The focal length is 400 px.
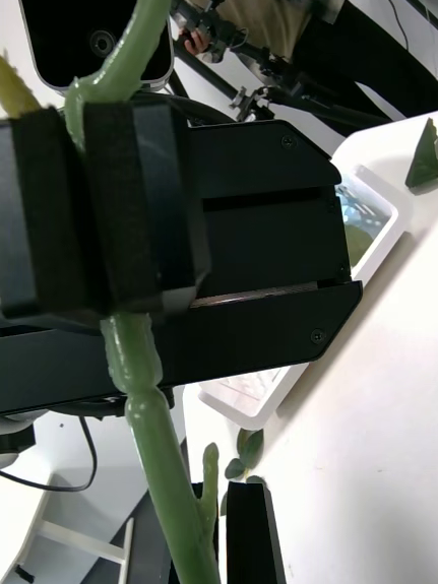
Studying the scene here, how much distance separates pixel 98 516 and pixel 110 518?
9.3 cm

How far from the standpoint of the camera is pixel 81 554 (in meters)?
2.803

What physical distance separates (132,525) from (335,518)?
9.833ft

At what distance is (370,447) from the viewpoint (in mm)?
389

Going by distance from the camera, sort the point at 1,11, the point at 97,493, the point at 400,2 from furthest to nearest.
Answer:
the point at 97,493 → the point at 400,2 → the point at 1,11

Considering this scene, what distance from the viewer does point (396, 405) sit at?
389mm

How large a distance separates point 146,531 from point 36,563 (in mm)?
873

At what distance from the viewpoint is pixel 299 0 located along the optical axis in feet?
4.116

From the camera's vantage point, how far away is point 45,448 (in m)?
2.731

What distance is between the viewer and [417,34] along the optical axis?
2.043 m

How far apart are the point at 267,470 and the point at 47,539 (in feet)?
9.586

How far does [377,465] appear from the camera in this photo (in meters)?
0.371

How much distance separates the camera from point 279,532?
0.436 m

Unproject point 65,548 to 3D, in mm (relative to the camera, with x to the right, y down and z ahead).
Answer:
(-1084, 1819, 2758)

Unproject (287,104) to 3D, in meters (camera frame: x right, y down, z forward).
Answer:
(0.194, -0.538, 1.144)

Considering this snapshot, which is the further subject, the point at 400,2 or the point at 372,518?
the point at 400,2

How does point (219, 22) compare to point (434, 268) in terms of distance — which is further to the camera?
point (219, 22)
